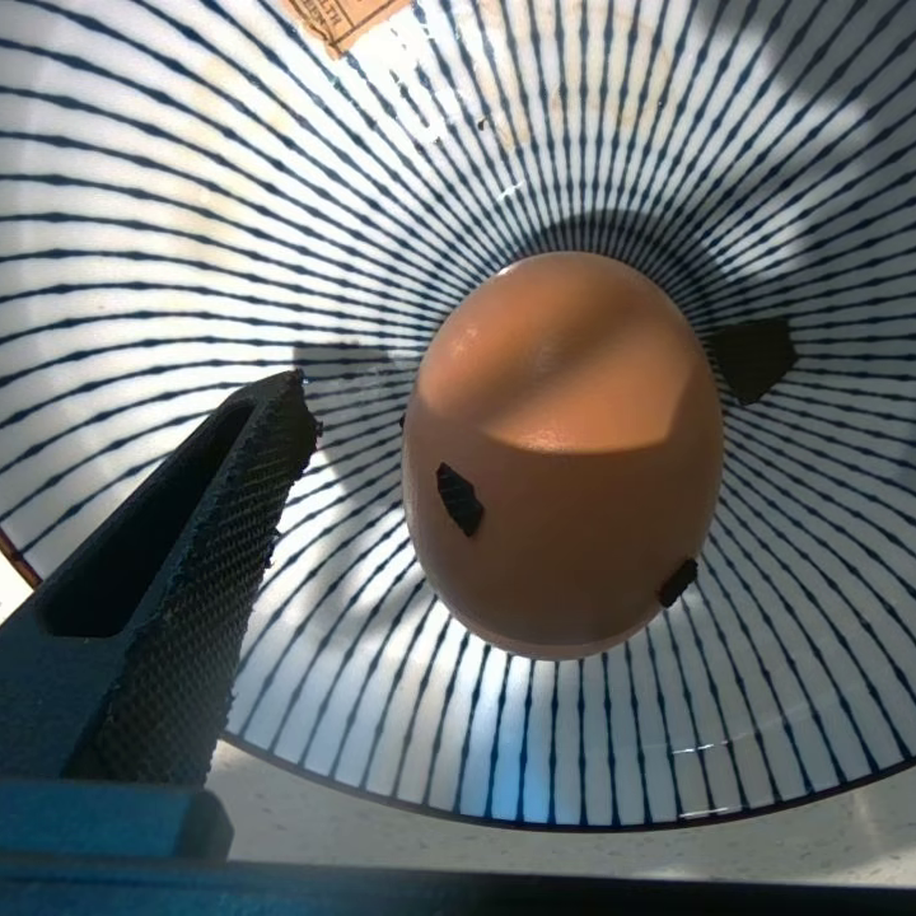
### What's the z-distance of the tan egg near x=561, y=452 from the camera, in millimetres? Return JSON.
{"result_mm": 98}

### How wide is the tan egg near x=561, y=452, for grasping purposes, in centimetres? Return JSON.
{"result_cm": 4.2}

